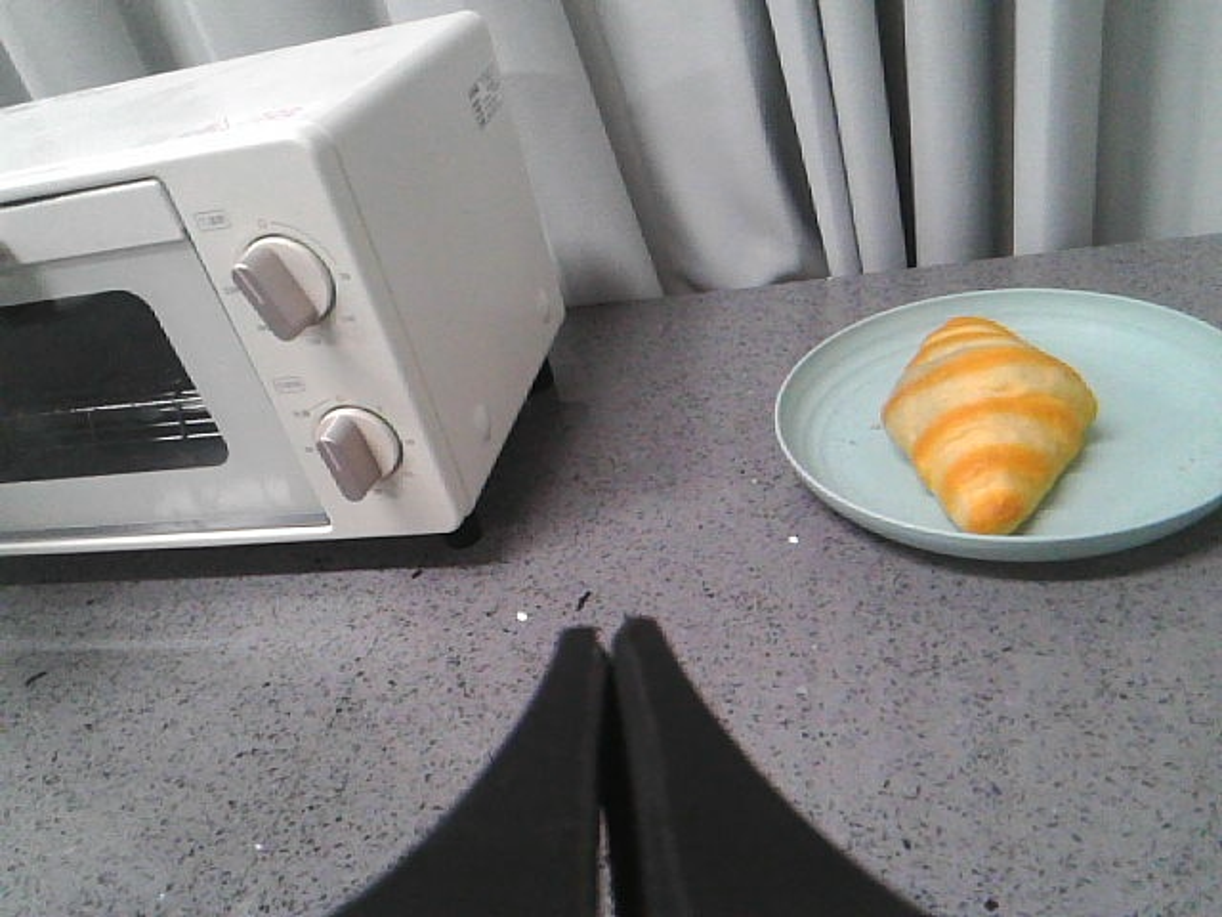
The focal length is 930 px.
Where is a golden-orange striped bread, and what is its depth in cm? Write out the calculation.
Position in the image: (986, 411)
Edge pixels: (904, 373), (1058, 476)
Size in pixels = √((1058 - 904)² + (476 - 373)²) = 185 px
Physical size ≈ 7.8 cm
Depth = focal length · physical size / size in pixels = 930 · 7.8 / 185 = 39.2 cm
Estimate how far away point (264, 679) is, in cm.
40.4
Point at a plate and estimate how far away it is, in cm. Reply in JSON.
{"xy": [1142, 478], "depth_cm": 38.1}
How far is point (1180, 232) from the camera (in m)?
0.575
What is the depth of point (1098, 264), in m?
0.551
